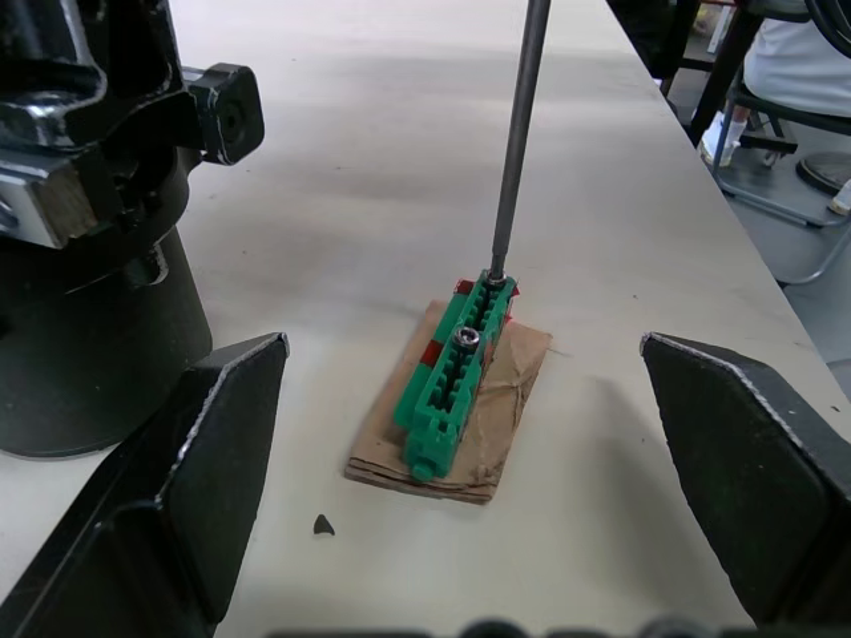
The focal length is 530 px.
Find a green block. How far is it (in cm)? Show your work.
Location: (435, 404)
Opposite edges: (420, 363), (478, 384)
Span in pixels = √((478 − 420)² + (384 − 363)²) = 62 px
Physical span ≈ 1.2 cm
Distance from the camera = focal length × physical span ÷ span in pixels = 530 × 1.2 ÷ 62 = 10.3 cm
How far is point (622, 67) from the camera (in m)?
0.292
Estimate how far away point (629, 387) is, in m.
0.116
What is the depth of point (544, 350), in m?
0.119
